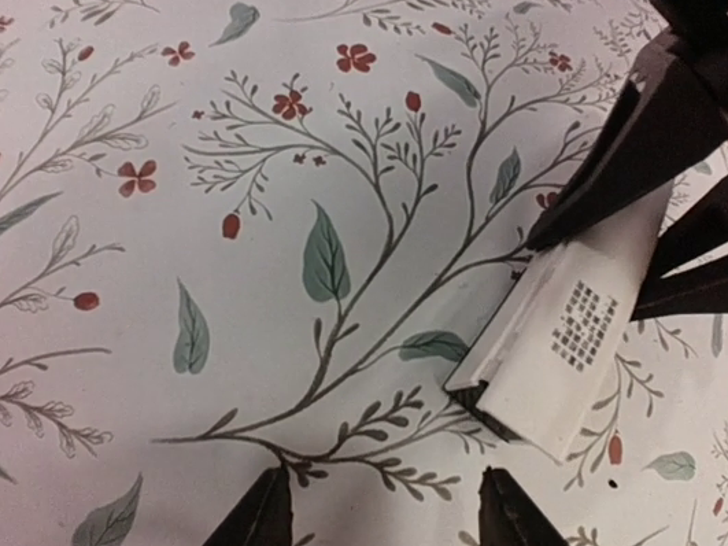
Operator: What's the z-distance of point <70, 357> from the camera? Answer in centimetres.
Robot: 11.4 cm or so.
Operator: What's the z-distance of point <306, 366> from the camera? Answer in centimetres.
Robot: 12.9 cm or so.
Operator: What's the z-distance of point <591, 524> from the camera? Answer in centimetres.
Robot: 12.9 cm or so.
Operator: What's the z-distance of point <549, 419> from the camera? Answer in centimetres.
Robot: 10.9 cm or so.
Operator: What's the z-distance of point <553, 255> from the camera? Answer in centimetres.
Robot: 13.1 cm or so.
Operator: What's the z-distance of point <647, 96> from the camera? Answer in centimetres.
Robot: 9.2 cm or so.
